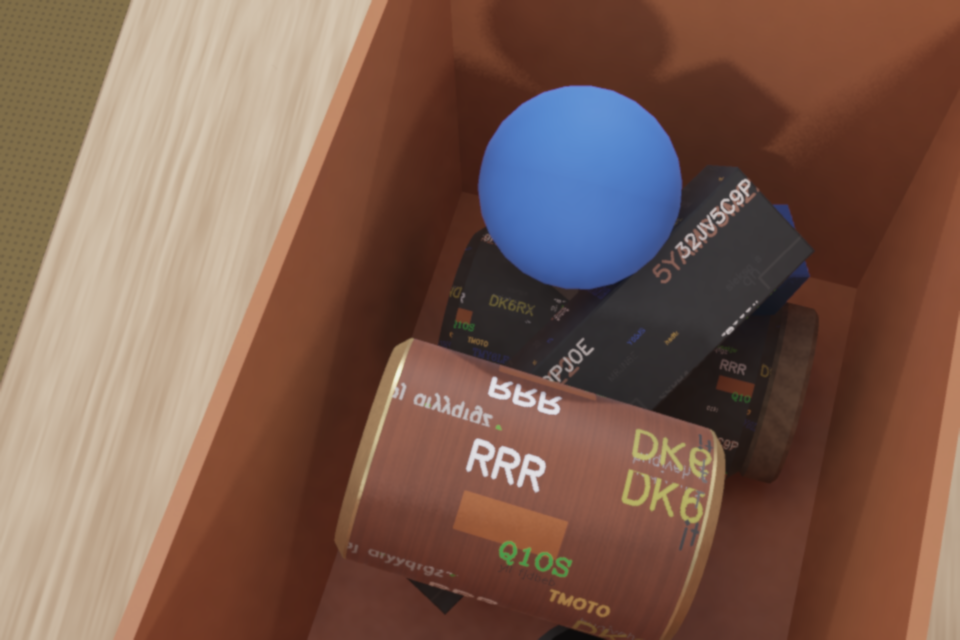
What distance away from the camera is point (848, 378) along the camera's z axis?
58.4 cm

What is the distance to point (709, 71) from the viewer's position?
1.712 feet

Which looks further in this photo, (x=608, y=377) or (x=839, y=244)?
(x=839, y=244)

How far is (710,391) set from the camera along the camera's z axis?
53.3cm

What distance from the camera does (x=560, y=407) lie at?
0.426m

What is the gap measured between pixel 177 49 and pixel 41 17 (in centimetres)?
103.0

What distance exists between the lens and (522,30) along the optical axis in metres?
0.533

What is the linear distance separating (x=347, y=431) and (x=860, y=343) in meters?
0.216

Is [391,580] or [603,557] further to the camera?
[391,580]

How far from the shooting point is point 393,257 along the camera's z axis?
546 millimetres

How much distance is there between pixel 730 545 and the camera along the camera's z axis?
58.3 cm

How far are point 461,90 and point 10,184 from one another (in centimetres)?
109.0

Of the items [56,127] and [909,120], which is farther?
[56,127]

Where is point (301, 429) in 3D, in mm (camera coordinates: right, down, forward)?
(-61, 37, 471)

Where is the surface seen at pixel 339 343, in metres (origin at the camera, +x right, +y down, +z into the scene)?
(-0.050, 0.008, 0.493)

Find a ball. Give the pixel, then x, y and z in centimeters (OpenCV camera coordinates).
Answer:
[580, 187], at (3.1, -4.1, 42.2)

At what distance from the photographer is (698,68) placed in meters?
0.522

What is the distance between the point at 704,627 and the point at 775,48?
0.237 metres
